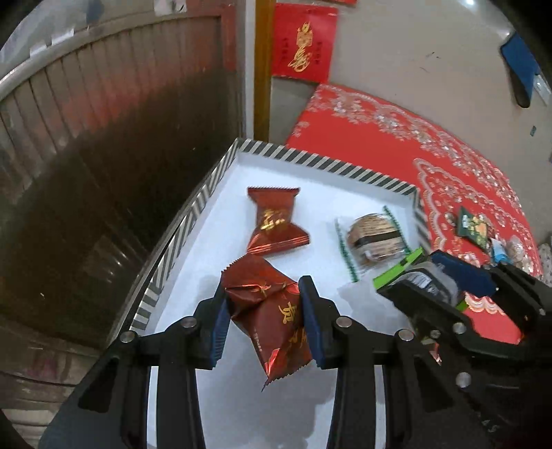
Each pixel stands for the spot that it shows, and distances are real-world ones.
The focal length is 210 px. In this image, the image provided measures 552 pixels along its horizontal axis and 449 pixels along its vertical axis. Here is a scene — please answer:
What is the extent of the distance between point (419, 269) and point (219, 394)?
0.161m

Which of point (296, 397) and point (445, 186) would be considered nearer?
point (296, 397)

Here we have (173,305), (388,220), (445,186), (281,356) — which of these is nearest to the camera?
(281,356)

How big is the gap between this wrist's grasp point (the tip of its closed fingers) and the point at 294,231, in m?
0.057

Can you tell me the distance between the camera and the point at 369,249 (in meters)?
0.169

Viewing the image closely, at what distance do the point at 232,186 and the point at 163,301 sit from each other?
0.139 metres

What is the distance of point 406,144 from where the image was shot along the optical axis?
335mm

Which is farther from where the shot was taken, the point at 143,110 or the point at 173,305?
the point at 143,110

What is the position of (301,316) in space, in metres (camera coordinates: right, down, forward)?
(0.018, 0.045, 0.099)

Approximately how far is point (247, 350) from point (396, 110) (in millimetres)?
644

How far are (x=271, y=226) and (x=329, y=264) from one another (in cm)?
6.4

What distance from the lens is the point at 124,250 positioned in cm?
30.7

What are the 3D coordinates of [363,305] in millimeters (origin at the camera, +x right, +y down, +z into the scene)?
(85, 68, 163)

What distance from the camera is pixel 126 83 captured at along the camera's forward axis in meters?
0.195

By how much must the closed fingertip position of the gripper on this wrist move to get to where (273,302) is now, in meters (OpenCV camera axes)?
(0.004, 0.001, -0.033)

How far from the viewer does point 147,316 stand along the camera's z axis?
0.418 ft

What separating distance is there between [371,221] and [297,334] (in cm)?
13.6

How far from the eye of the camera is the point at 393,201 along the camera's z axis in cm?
22.4

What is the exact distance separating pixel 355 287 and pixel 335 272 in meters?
0.023

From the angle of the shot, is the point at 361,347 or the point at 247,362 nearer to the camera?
the point at 361,347

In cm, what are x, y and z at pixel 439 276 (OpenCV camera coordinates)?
(10.7, 3.1, 9.6)

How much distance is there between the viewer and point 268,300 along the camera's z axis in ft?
0.321

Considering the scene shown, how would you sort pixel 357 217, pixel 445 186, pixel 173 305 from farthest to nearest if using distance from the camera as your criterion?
pixel 445 186 → pixel 357 217 → pixel 173 305

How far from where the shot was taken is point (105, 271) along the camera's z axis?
266mm

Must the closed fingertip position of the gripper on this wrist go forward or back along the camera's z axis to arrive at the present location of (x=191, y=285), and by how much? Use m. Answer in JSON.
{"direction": "forward", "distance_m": 0.036}

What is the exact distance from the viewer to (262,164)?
242 mm

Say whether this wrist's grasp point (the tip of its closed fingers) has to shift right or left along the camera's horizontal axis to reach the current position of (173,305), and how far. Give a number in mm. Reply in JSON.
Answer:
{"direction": "left", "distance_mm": 75}
